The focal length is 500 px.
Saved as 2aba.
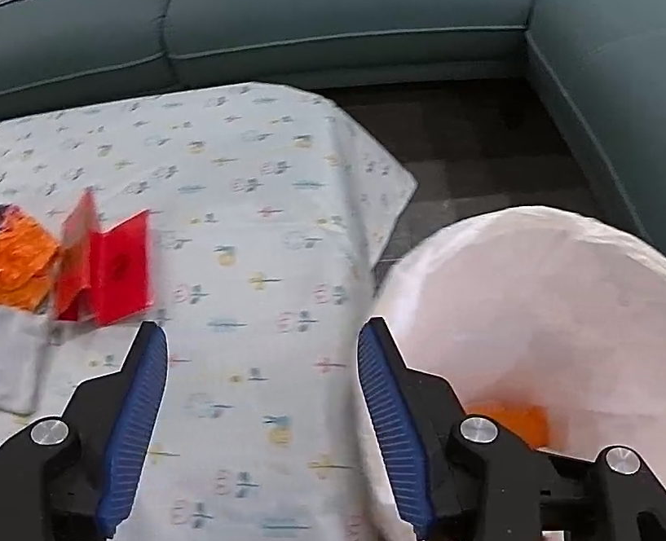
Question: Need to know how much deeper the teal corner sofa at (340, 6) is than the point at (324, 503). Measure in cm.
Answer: 54

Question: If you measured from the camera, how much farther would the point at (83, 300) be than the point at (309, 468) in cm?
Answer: 5

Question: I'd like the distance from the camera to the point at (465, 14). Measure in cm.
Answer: 80

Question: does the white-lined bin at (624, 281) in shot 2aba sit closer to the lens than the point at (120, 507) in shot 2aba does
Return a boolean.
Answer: False

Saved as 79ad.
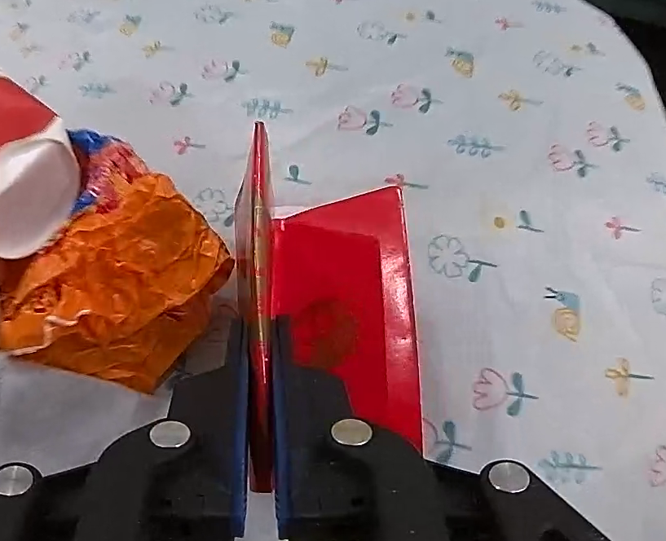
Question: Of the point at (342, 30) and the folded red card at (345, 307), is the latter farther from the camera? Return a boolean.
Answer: False

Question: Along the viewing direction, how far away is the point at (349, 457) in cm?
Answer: 8

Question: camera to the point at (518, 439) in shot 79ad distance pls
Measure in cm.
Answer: 16

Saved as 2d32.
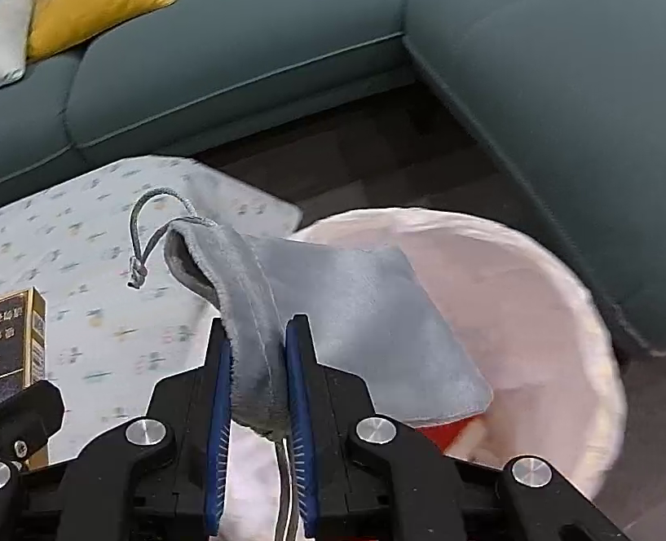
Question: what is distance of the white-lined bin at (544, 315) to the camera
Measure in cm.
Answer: 31

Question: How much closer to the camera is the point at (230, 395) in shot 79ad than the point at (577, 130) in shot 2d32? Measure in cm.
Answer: 40

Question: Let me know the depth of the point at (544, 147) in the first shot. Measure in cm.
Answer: 106

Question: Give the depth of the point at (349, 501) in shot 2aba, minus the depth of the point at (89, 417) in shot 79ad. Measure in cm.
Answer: 10

